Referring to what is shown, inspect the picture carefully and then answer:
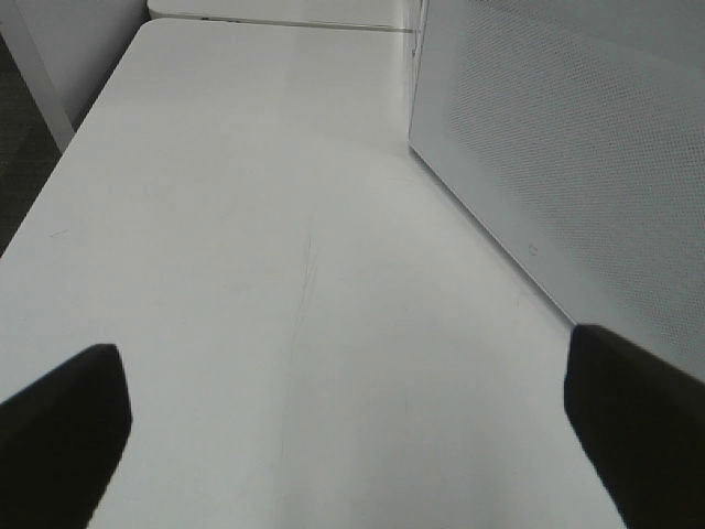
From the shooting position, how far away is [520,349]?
41.2 centimetres

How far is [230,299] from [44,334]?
5.57 inches

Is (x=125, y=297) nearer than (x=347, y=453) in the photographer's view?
No

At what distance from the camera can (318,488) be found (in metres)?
0.35

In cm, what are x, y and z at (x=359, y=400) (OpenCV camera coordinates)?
(0.6, 11.4, 38.6)

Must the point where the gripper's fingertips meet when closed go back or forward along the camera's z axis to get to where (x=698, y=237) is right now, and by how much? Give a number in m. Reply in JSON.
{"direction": "forward", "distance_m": 0.180}

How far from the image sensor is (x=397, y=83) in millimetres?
651

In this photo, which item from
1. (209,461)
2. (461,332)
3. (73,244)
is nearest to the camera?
(209,461)

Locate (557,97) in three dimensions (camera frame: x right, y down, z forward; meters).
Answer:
(0.138, -0.095, 0.364)

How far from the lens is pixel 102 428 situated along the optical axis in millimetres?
109

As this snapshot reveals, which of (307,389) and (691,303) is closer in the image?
(691,303)

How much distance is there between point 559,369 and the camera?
402mm

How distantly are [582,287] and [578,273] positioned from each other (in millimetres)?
12

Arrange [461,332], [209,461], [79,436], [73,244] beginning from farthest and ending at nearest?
[73,244]
[461,332]
[209,461]
[79,436]

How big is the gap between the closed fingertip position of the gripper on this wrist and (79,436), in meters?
0.05

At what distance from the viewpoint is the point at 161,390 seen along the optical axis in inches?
15.40

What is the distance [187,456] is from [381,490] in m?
0.13

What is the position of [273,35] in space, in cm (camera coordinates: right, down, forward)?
(-10.2, -27.2, 72.8)

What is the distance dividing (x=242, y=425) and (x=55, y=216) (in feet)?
0.92

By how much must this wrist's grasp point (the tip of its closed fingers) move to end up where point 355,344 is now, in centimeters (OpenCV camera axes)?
(0.4, 4.8, 29.5)

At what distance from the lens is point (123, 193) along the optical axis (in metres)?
0.53

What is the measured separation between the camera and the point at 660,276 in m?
0.33

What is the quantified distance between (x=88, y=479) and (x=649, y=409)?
0.10 meters

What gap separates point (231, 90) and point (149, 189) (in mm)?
177

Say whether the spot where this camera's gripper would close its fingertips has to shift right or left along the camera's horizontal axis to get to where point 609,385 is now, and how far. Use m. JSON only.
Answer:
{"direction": "right", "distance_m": 0.049}

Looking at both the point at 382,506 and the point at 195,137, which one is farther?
the point at 195,137

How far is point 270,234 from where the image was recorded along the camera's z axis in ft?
1.61
